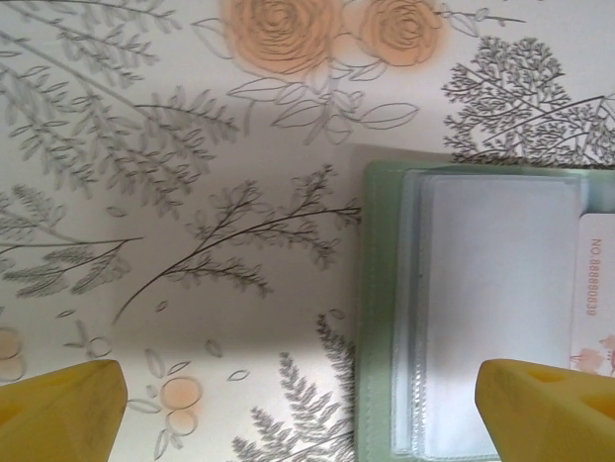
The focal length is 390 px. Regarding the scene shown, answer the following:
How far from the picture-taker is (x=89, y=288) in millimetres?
124

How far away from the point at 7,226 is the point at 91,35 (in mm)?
66

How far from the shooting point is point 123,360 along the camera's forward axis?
125mm

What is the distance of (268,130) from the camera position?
12.9 cm

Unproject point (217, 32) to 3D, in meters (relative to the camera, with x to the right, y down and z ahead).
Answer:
(-0.030, -0.065, 0.126)

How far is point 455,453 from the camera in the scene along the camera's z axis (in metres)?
0.132

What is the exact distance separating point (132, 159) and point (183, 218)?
25mm

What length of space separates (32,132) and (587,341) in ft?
0.663

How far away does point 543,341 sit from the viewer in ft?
0.431

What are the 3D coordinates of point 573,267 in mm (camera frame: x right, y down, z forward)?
(93, 13, 133)

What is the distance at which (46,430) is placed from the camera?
6.0 cm

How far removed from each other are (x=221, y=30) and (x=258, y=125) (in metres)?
0.033

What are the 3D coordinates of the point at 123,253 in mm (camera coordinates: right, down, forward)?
(-60, 7, 124)

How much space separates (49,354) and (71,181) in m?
0.056

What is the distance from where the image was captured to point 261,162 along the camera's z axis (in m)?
0.128

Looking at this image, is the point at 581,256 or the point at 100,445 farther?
the point at 581,256

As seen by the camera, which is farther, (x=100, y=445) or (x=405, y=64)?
(x=405, y=64)

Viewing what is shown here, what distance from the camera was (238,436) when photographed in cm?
12.9

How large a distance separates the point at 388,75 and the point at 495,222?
6.1cm

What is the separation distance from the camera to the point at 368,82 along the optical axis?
0.132 m
